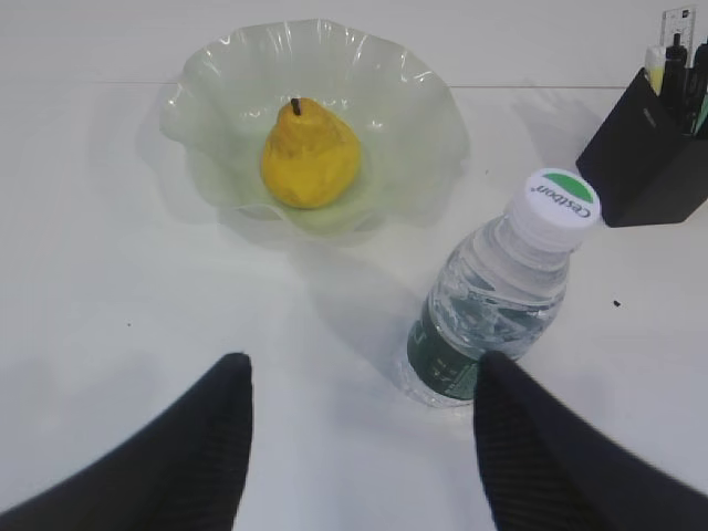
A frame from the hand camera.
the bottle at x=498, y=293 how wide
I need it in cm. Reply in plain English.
To grasp the bottle at x=498, y=293, the gripper must open about 5.6 cm.
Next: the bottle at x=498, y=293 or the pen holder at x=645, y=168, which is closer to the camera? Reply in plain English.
In the depth comparison of the bottle at x=498, y=293 and the pen holder at x=645, y=168, the closer one is the bottle.
